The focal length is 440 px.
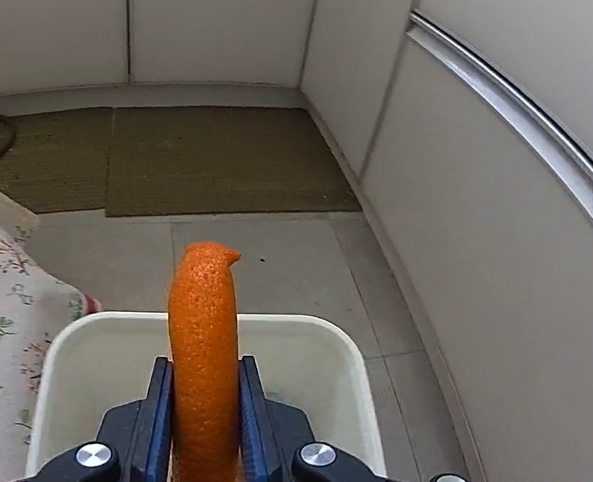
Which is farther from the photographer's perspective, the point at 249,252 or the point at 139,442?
the point at 249,252

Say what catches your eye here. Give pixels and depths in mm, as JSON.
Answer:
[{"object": "curled orange peel", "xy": [205, 364], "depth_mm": 101}, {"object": "white bin", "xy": [343, 357], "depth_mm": 317}]

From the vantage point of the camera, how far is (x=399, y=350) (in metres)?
0.651

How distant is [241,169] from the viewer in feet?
2.883

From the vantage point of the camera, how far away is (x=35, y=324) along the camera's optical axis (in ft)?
0.906

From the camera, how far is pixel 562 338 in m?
0.355

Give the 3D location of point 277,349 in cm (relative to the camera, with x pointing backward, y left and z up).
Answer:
(-33.1, 1.3, -8.3)

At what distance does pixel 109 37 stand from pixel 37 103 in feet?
0.823

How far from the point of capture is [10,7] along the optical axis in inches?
26.30

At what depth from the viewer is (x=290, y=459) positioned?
0.079 meters

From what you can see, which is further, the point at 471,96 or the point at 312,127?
the point at 312,127

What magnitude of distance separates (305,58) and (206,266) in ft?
3.179

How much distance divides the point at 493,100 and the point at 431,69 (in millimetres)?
129

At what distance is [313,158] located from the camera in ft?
3.152

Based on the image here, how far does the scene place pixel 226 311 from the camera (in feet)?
0.364

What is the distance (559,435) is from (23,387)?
0.465 metres

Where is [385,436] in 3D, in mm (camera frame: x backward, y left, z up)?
(-545, -130, -258)

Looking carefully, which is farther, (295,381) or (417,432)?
(417,432)
